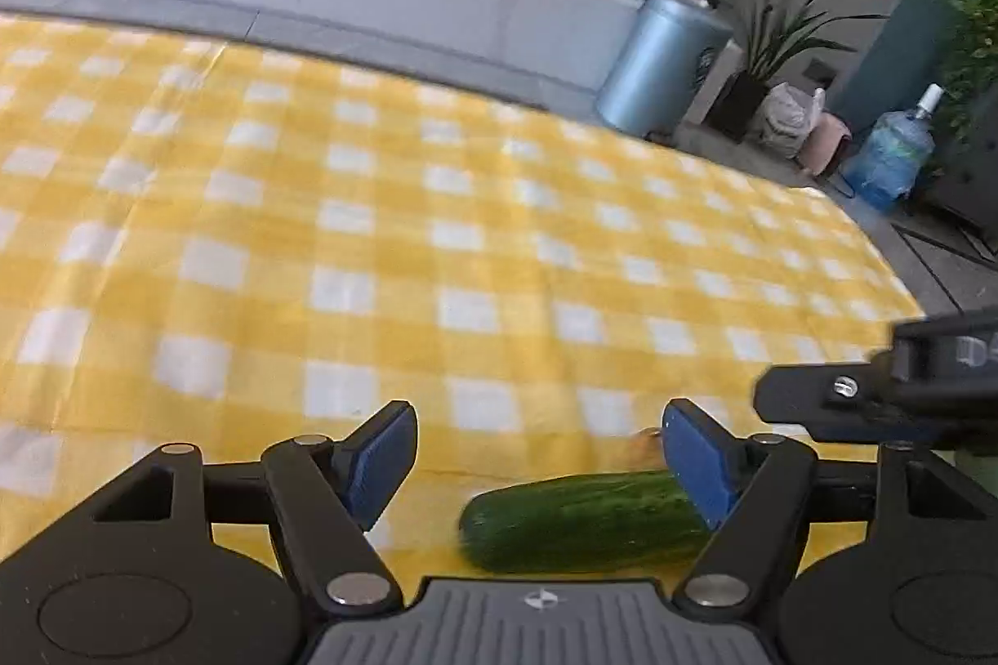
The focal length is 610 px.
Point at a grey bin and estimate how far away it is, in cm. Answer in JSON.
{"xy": [675, 40], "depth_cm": 149.1}
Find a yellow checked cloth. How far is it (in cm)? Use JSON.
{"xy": [140, 239], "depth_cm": 25.2}
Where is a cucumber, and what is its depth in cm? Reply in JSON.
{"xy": [585, 523], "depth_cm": 20.8}
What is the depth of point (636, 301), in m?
0.38
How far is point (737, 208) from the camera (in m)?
0.55
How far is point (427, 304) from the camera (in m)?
0.31
